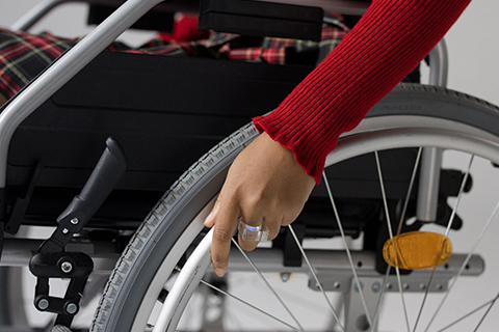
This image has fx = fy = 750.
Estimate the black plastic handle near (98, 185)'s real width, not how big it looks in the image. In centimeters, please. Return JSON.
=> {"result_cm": 2.5}
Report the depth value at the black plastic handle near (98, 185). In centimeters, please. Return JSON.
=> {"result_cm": 73.2}
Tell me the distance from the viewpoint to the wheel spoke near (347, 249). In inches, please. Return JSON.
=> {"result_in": 32.2}
